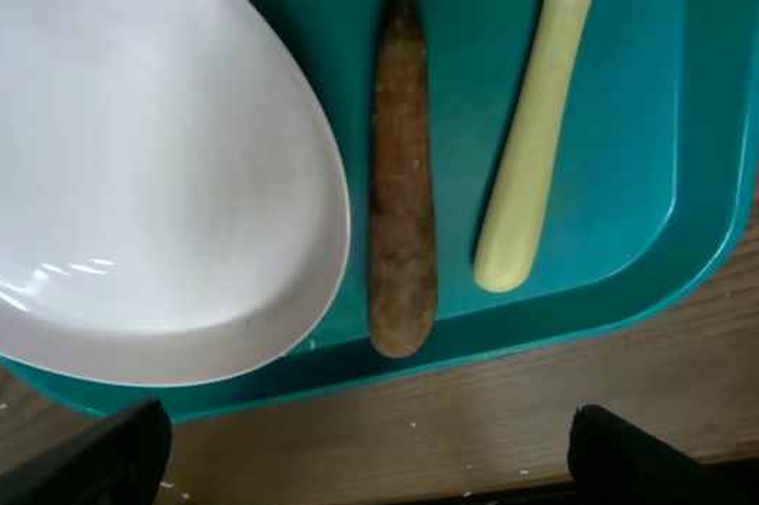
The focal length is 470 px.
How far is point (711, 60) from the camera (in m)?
0.126
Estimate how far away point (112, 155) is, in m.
0.155
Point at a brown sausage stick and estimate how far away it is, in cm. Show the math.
Location: (403, 229)
Endpoints: (371, 178), (430, 178)
Apparent span = 430 − 371 = 59 px
True span ≈ 1.8 cm
Distance = focal length × true span ÷ apparent span = 470 × 1.8 ÷ 59 = 14.3 cm
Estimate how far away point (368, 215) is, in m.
0.153
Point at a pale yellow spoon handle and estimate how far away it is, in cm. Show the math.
Location: (514, 219)
Endpoints: (508, 137), (557, 150)
Apparent span = √((557 − 508)² + (150 − 137)²) = 51 px
True span ≈ 1.6 cm
Distance = focal length × true span ÷ apparent span = 470 × 1.6 ÷ 51 = 14.7 cm
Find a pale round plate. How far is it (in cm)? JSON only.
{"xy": [132, 212], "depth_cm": 16.9}
